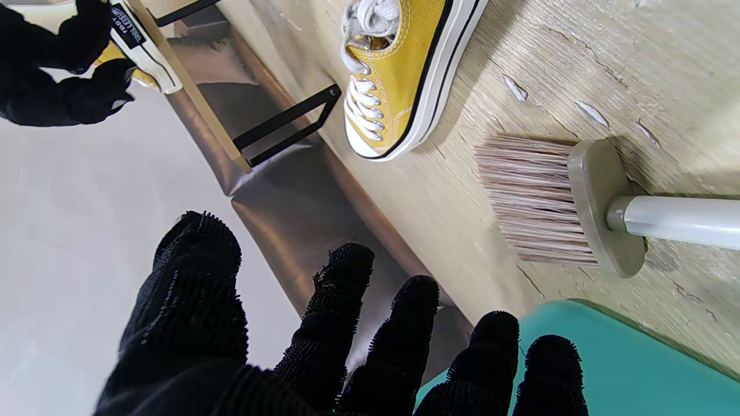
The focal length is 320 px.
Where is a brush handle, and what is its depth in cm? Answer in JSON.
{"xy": [681, 222], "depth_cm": 11.8}
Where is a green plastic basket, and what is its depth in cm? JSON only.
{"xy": [635, 359], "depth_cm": 17.5}
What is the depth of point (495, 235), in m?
0.277
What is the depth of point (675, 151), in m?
0.126
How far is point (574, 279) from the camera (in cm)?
21.9
